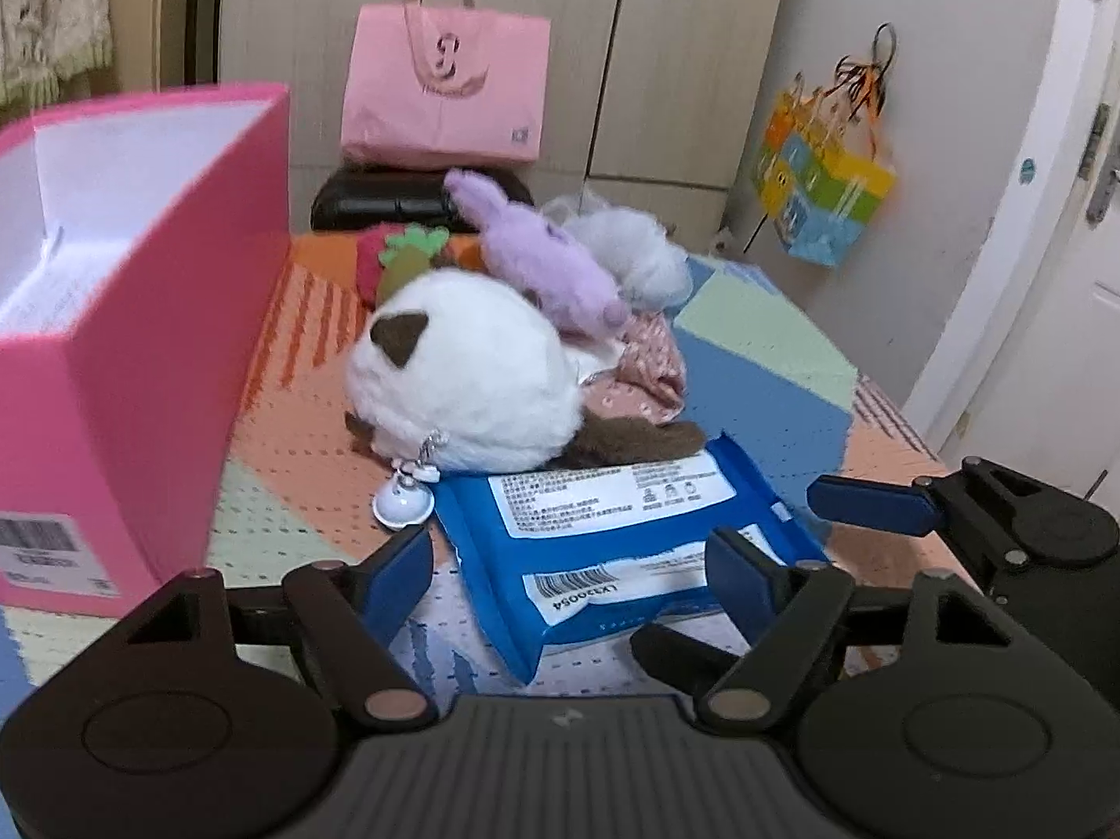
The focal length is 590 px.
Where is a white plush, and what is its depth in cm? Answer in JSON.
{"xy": [488, 377], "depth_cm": 19.0}
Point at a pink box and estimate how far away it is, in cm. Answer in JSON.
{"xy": [110, 246], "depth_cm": 30.8}
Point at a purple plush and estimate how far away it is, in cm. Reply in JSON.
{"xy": [527, 253], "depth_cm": 24.4}
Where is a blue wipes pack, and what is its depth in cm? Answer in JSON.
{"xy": [567, 557], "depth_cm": 18.1}
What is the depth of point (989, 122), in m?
0.56
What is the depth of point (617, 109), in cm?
102.7
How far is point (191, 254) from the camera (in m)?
0.16
